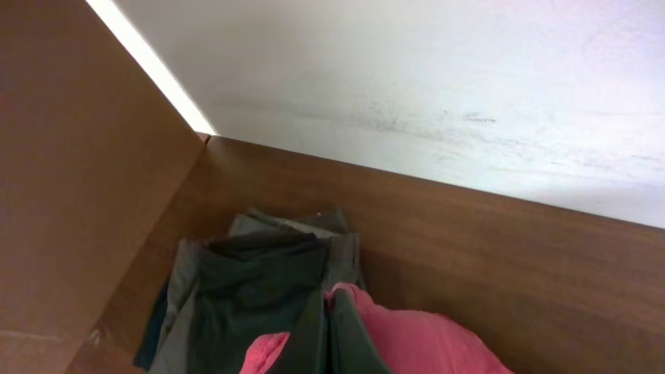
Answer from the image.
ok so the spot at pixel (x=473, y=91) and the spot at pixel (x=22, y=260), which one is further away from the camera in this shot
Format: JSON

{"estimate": "spot at pixel (x=22, y=260)"}

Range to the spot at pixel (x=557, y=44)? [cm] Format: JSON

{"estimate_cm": 31}

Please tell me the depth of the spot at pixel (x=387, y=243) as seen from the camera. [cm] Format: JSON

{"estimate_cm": 55}

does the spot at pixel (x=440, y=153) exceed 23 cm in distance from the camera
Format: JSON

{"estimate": true}

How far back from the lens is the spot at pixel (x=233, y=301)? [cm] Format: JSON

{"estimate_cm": 43}

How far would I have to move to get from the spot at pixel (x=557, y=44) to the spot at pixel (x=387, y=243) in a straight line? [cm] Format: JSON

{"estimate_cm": 35}

